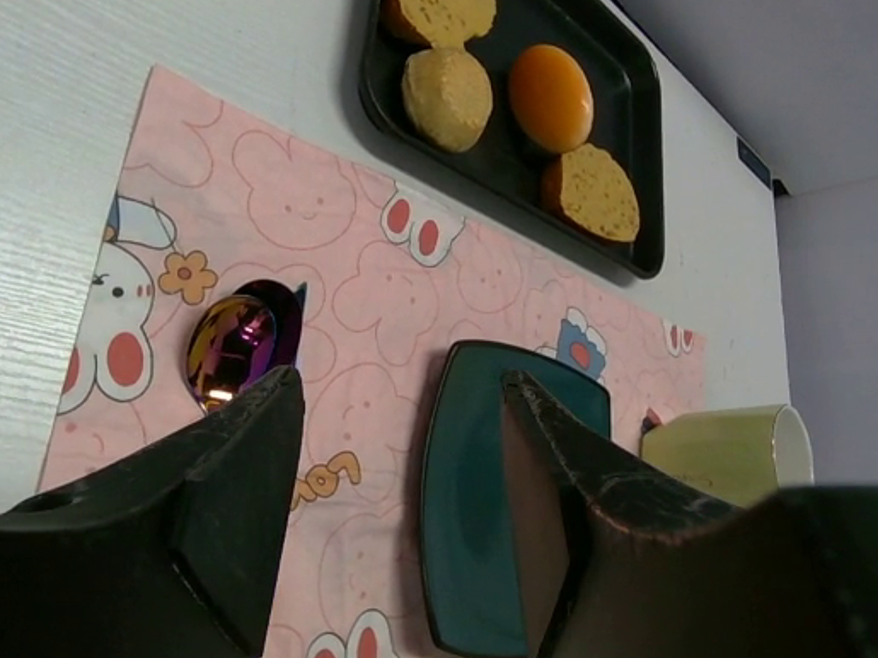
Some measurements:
What's the end-to-end length of the glossy orange-brown oval bun?
0.080 meters
What distance is there between the black tray seen at column 544, row 4 and the glossy orange-brown oval bun seen at column 548, row 84?
0.128 meters
Quick check: width of the glossy orange-brown oval bun?
0.055 meters
As seen in the photo, which lies farther from the camera: the black tray or the glossy orange-brown oval bun?
The black tray
